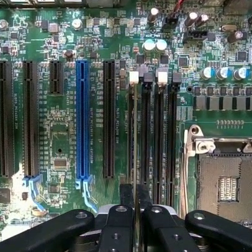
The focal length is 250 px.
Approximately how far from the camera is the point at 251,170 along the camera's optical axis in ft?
0.653

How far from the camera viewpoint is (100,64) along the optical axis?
0.189 meters

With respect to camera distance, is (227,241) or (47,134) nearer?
(227,241)

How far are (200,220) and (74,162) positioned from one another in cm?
11.7

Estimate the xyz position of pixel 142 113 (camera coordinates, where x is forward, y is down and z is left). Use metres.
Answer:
(0.191, -0.009, -0.013)

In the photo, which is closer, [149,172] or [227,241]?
[227,241]

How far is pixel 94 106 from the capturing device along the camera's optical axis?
0.628 feet

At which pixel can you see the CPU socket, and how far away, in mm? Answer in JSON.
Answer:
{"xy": [229, 182], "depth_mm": 200}

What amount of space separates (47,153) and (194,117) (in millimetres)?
119

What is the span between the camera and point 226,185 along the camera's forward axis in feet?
0.655

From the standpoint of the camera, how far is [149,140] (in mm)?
193

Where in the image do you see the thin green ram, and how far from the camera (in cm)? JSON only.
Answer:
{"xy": [132, 139], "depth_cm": 19.3}

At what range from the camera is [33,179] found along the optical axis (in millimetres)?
183

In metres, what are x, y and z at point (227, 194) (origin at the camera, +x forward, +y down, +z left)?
(0.200, 0.055, -0.081)

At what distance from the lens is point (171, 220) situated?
104 millimetres

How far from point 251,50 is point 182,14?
6.1 centimetres

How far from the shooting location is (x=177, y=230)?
0.091 metres

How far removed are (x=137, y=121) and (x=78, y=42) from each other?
7.7 cm
